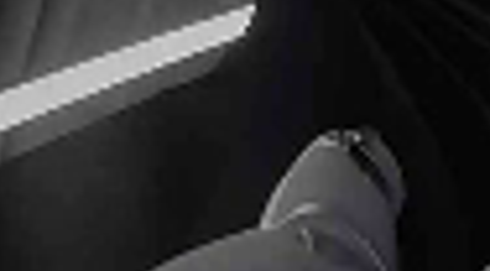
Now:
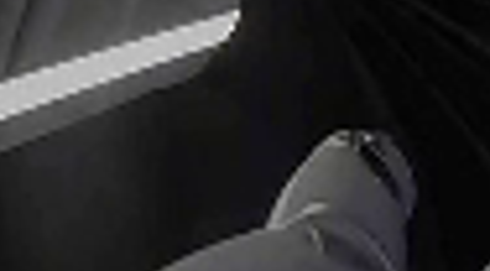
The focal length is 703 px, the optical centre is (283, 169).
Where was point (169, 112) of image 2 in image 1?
[185, 108]
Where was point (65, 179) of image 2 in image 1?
[80, 180]
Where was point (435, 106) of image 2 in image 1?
[455, 92]
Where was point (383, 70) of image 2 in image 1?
[401, 58]
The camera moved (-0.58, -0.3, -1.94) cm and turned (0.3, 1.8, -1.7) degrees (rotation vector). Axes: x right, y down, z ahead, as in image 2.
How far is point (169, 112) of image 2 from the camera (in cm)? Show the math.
Same point in image 1: (185, 108)
Lens distortion: too large to triangulate
Estimated depth: about 124.3 cm
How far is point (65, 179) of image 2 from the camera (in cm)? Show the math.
Same point in image 1: (80, 180)
Lens distortion: too large to triangulate
Estimated depth: about 104.4 cm
